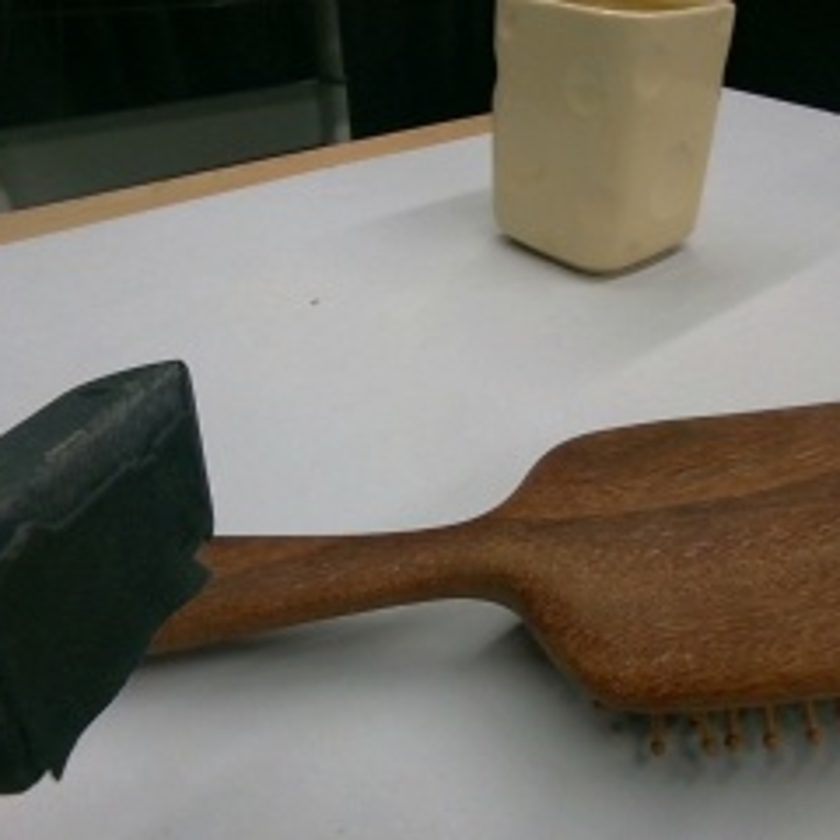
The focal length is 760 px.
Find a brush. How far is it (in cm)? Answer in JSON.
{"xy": [719, 558], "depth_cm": 15.4}
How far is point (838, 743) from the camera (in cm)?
16.7
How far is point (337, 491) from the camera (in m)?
0.227
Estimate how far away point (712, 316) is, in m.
0.327
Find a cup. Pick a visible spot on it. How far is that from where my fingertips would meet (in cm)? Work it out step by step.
Where the fingertips would meet: pixel (559, 387), depth ≈ 10.8 cm
Cup: pixel (610, 61), depth ≈ 29.4 cm
Forward = object depth - fingertip depth = 29.4 - 10.8 = 18.6 cm
Right of the fingertips ≈ 2.8 cm
Down from the fingertips ≈ -13.5 cm
Total distance = √(forward² + right² + down²) = √(18.6² + 2.8² + (-13.5)²) = 23.2 cm
